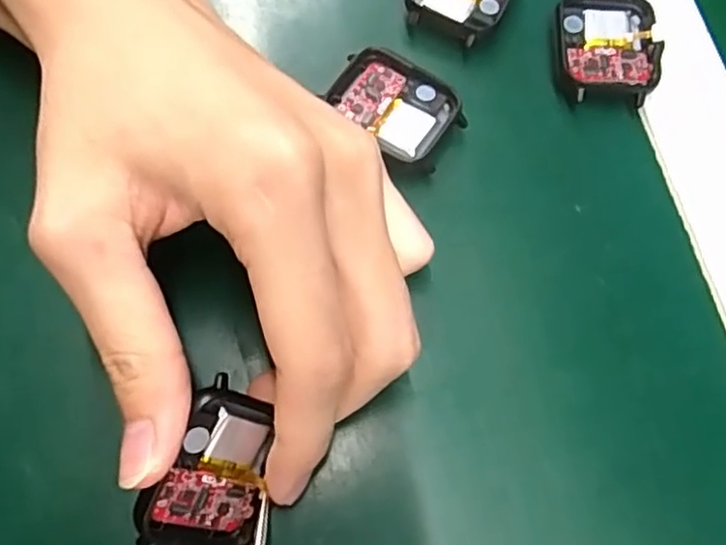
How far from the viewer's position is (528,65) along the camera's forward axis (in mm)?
243

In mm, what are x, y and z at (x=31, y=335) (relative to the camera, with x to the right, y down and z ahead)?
(-105, 20, 199)

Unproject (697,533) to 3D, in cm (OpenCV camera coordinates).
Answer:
(10.2, 8.0, 19.0)

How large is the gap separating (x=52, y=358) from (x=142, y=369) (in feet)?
0.196

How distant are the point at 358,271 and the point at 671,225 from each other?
130 millimetres

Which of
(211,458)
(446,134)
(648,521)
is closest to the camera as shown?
(211,458)

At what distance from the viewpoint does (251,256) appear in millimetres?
145

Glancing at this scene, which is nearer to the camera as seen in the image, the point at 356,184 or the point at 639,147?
the point at 356,184

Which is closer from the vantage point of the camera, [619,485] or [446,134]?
[619,485]

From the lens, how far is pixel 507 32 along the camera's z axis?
0.247 meters

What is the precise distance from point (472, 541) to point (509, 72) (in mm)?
166

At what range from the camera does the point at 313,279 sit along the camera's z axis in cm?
14.7

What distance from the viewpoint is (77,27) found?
0.173 meters

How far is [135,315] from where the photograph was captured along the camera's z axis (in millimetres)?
157

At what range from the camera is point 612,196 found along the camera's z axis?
0.229 m

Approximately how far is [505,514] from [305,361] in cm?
8.7

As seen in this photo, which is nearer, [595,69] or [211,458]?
[211,458]

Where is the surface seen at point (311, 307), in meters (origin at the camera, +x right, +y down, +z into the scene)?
(-0.012, 0.008, 0.147)

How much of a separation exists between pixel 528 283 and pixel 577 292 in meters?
0.017

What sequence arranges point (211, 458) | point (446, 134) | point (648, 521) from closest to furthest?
point (211, 458) → point (648, 521) → point (446, 134)

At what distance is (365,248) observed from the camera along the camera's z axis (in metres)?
0.163

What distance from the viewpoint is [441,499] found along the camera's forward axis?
18.8 cm

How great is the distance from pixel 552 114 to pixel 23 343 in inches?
7.82
